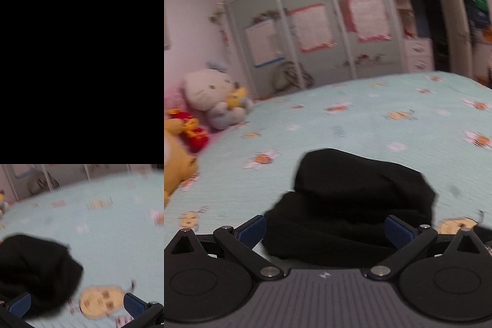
The distance from the camera to the black garment at [28, 273] is 10.2 inches.
The camera sees point [53, 268] at a depth of 10.4 inches.
The straight-line distance between point [115, 251] and the black garment at [28, 273] is 9.0 inches.
The distance between the lens and point [13, 228] is 31.0 inches.
Point [115, 251] lies at roughly 14.8 inches from the camera.
From the look of it, point [15, 265] is 10.1 inches from the camera.
Of point [49, 231] and point [113, 171], the camera is closer to point [49, 231].
Looking through the camera, point [0, 179] is about 77.3 inches away.
